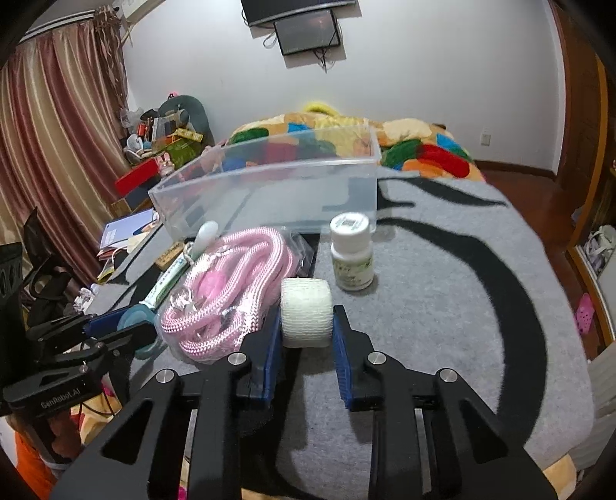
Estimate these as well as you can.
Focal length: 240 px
Determine the vector, in m, from the camera's origin to the white gauze roll, with components along x right, y up, z backward.
(0.002, -0.028, -0.114)

Please state where the white pill bottle is relative to the camera as three numbers (x, y, z) in m, using axes x right, y up, z backward.
(0.031, 0.002, -0.146)

